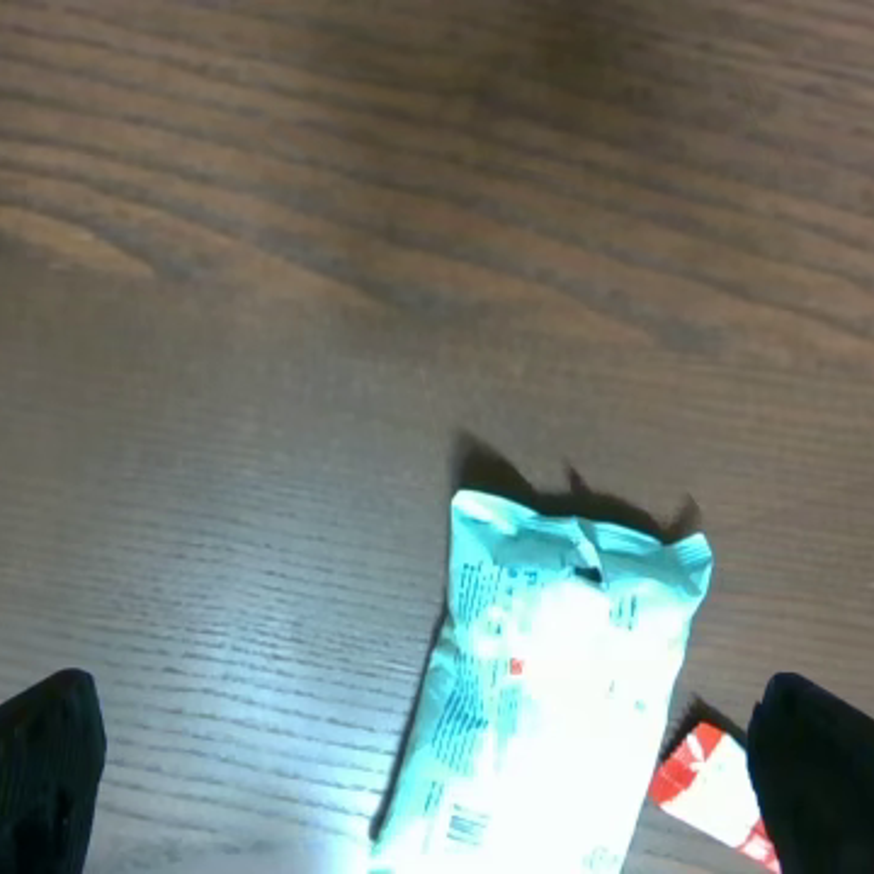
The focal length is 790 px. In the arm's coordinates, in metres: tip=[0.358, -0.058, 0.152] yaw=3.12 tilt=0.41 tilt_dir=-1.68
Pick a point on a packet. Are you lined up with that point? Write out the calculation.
Packet: pixel (574, 596)
Spot straight below the gripper: (398, 517)
Offset right in the image: about 0.051 m
Offset up in the image: about -0.020 m
Image right, in the arm's axes = (cos(yaw), sin(yaw)) = (cos(3.12), sin(3.12)) = (-1.000, 0.022)
Image up, in the arm's axes = (-sin(yaw), cos(yaw)) = (-0.022, -1.000)
Move = offset right * image right + offset up * image up = 0.051 * (-1.000, 0.022) + (-0.020) * (-0.022, -1.000) = (-0.051, 0.021) m
New position = tip + move = (0.358, -0.058) + (-0.051, 0.021) = (0.307, -0.037) m
Distance to move = sqrt((-0.051)^2 + 0.021^2) = 0.055 m
Lined up (within 0.02 m)? 0.055 >= 0.02, so no
